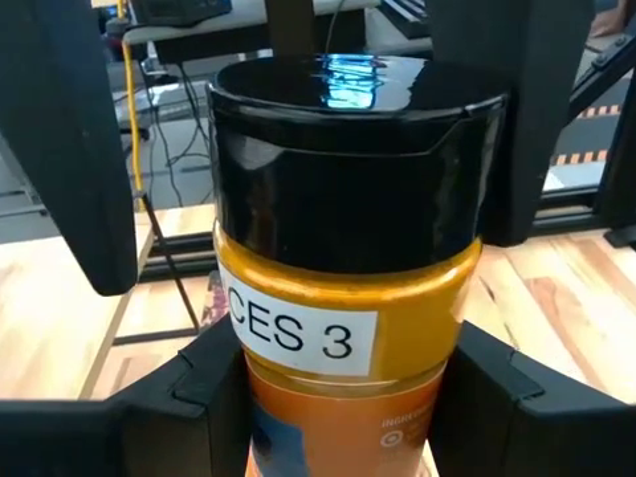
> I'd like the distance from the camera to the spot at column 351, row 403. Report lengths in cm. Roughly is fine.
7 cm.
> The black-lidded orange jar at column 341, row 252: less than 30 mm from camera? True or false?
false
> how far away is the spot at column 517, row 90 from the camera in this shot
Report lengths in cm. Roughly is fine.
It's about 7 cm away.
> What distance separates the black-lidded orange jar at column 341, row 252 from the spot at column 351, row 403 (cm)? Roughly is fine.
I get 3 cm.
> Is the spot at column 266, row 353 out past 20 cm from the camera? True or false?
false
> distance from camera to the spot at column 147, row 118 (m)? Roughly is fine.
It's about 2.19 m away.
